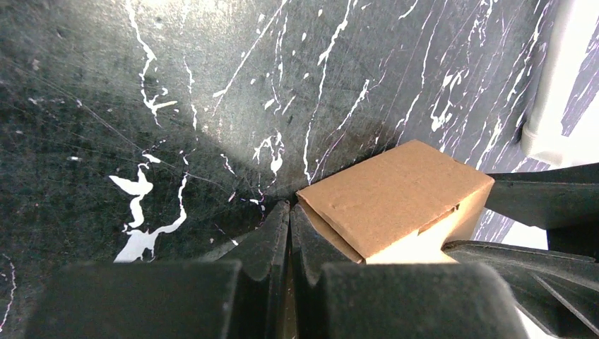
- Which sits closer to the camera, the surface at (x=150, y=256) or the surface at (x=476, y=58), in this frame? Answer in a sentence.
- Looking at the surface at (x=150, y=256) and the surface at (x=476, y=58), the camera sits closer to the surface at (x=150, y=256).
- how far between the surface at (x=498, y=193) and the surface at (x=476, y=58)
Answer in a sentence.
- The surface at (x=498, y=193) and the surface at (x=476, y=58) are 9.5 cm apart.
- I'm trying to tell which is farther from the camera, the surface at (x=377, y=86) or the surface at (x=61, y=42). Answer in a sentence.
- Between the surface at (x=61, y=42) and the surface at (x=377, y=86), the one that lies farther from the camera is the surface at (x=377, y=86).
- Checking: how far is the surface at (x=205, y=174) from my camera right now? Answer in a sentence.
- In this image, the depth of the surface at (x=205, y=174) is roughly 11.5 cm.
